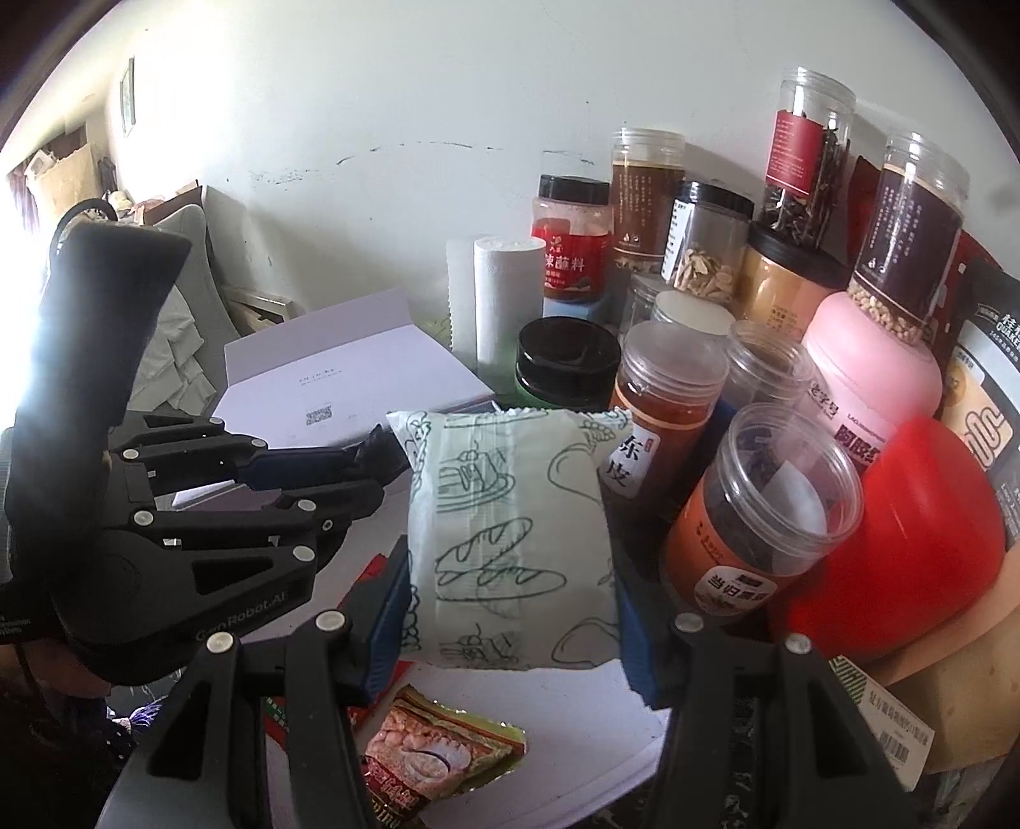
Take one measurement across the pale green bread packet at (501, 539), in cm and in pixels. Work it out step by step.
Real size ≈ 5.2 cm
Edges: (408, 541), (608, 537)
Size in the image = √((608 - 408)² + (541 - 537)²) = 200 px
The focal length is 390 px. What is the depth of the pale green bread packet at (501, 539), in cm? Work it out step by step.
Distance from the camera = focal length · real size / size in the image = 390 · 5.2 / 200 = 10.1 cm
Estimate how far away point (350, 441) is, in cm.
22.0
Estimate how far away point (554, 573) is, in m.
0.091
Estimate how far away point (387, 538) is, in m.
0.239
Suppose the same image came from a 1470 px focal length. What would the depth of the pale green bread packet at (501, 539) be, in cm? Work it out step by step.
Distance from the camera = focal length · real size / size in the image = 1470 · 5.2 / 200 = 38.2 cm
